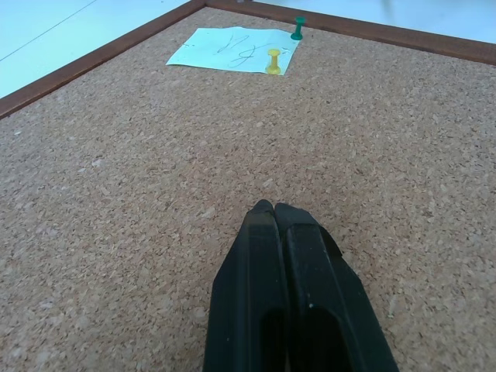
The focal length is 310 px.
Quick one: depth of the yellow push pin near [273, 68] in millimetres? 169
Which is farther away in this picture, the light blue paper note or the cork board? light blue paper note
